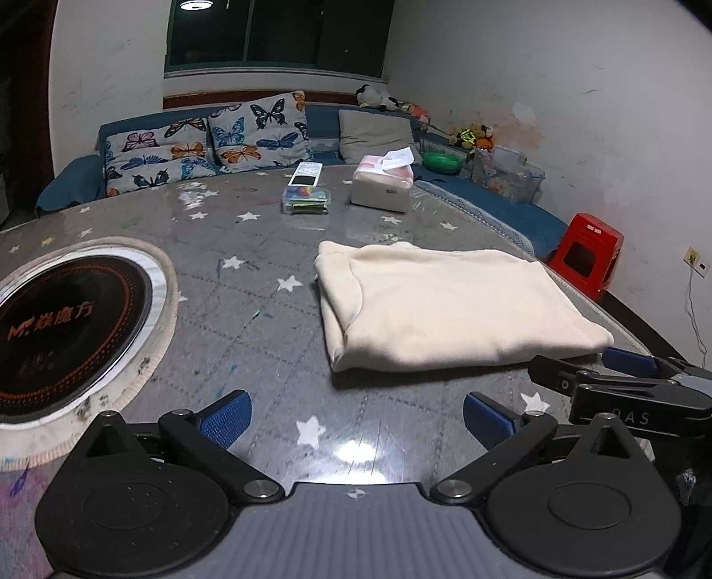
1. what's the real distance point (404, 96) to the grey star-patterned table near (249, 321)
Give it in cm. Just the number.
310.6
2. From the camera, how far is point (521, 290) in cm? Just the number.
29.9
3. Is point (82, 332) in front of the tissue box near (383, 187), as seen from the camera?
Yes.
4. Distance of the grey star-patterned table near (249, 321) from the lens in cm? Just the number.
25.2
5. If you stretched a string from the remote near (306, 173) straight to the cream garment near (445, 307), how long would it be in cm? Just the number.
40.7
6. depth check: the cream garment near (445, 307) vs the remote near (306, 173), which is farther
remote
